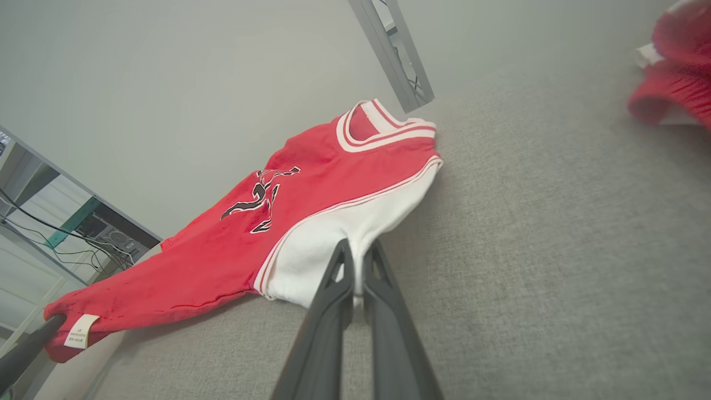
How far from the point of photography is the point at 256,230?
286mm

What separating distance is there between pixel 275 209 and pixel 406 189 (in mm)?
154

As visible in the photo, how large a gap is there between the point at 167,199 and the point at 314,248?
92.6cm

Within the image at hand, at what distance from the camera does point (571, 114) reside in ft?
0.561

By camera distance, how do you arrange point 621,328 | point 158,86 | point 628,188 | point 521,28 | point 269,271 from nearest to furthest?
point 621,328 < point 628,188 < point 269,271 < point 521,28 < point 158,86

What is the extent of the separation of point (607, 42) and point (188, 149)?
33.03 inches

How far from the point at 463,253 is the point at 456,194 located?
47 mm

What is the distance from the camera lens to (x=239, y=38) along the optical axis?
0.543 metres

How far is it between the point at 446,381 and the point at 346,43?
59.3 cm

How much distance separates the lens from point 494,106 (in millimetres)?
225

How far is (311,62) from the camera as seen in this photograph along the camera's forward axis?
558 millimetres

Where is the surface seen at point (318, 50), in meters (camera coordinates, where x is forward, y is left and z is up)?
(0.543, 0.073, 0.345)

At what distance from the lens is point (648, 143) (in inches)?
5.09

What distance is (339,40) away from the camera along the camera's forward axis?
528 mm

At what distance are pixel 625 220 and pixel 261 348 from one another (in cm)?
20.6

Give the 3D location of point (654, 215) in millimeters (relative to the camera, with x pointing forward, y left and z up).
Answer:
(107, -124, 3)

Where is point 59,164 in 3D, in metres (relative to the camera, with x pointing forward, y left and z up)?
(0.815, 0.920, 0.182)

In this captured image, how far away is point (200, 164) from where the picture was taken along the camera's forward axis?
0.763 meters

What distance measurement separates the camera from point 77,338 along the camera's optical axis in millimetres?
243

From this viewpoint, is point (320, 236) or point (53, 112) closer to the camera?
point (320, 236)

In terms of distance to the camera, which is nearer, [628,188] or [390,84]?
[628,188]

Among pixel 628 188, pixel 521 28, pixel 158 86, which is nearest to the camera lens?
pixel 628 188

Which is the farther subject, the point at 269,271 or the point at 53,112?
the point at 53,112
